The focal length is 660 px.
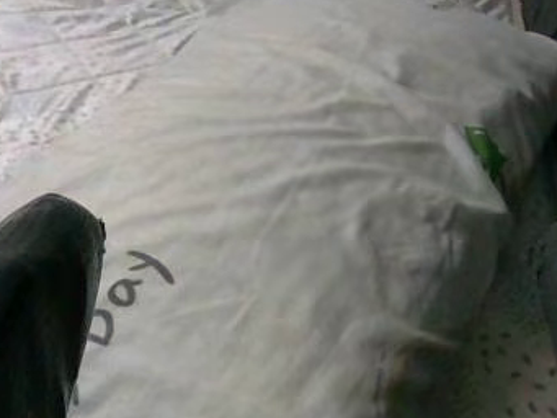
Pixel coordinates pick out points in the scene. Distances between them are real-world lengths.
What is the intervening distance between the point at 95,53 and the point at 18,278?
77.5 centimetres

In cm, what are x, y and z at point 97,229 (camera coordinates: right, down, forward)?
(-2.7, 0.3, 10.0)

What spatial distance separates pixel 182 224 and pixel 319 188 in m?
0.086

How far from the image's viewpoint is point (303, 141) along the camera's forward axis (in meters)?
0.428

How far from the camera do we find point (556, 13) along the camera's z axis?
30.99 inches

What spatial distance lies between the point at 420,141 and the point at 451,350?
0.140 meters

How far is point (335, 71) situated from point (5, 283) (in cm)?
43.3

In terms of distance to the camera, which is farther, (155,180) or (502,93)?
(502,93)

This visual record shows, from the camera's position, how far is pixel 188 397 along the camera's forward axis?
0.329 metres

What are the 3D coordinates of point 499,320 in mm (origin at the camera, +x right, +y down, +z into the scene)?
(176, 90, 533)

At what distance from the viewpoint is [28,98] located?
2.345ft

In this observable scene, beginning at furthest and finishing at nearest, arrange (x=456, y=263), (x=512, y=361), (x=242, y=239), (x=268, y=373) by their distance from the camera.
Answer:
(x=512, y=361) > (x=456, y=263) > (x=242, y=239) > (x=268, y=373)

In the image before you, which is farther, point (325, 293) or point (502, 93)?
point (502, 93)

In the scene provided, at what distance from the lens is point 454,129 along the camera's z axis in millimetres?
469

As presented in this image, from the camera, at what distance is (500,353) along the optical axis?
1.673ft

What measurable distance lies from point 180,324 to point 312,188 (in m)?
0.117

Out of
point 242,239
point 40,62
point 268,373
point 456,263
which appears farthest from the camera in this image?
point 40,62

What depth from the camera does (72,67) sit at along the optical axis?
2.515ft

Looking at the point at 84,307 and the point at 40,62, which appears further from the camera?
the point at 40,62

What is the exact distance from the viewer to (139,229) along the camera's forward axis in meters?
0.379

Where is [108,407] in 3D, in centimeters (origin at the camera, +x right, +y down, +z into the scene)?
(-8.7, 10.2, 33.7)

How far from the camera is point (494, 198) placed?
449 millimetres

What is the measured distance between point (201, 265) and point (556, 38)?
0.589 meters
